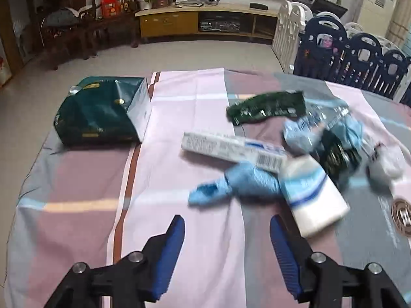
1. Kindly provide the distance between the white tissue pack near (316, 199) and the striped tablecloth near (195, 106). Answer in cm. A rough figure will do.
Around 25 cm.
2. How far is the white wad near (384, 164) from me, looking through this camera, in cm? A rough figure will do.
Approximately 24 cm.
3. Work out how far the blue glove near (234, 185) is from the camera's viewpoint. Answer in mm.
Around 222 mm.
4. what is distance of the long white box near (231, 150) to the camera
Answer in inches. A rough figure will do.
The depth is 10 in.
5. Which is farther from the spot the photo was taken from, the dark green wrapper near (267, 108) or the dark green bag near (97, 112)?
That would be the dark green wrapper.
